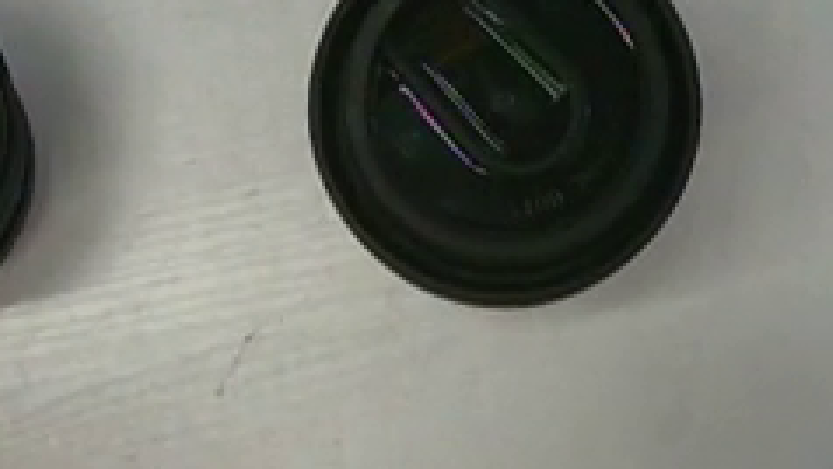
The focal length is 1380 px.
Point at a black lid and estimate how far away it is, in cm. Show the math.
Pixel: (505, 99)
Opposite edges: (313, 108), (698, 108)
Span in the image = 698 - 313 = 385 px
Actual span: about 8.7 cm
Distance from the camera = focal length * actual span / span in the image = 1380 * 8.7 / 385 = 31.2 cm
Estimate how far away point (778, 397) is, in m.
0.406
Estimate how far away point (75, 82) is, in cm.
40.2
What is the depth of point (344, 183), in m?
0.312
